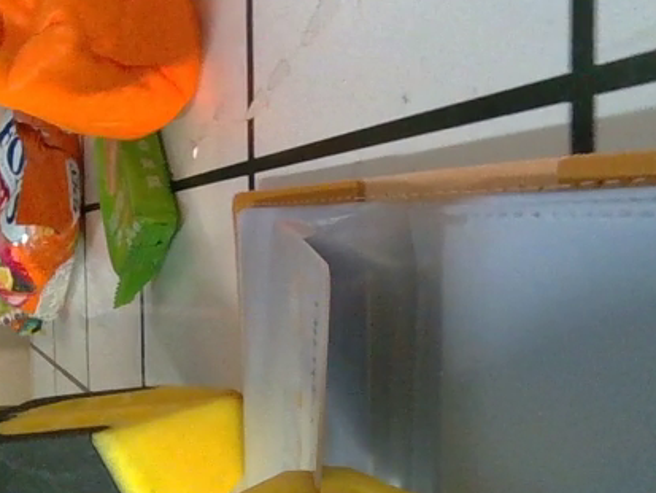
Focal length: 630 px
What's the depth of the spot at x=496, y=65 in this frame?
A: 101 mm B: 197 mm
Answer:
A
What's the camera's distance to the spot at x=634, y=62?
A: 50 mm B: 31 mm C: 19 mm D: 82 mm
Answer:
D
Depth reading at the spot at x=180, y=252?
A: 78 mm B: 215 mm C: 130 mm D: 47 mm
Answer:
B
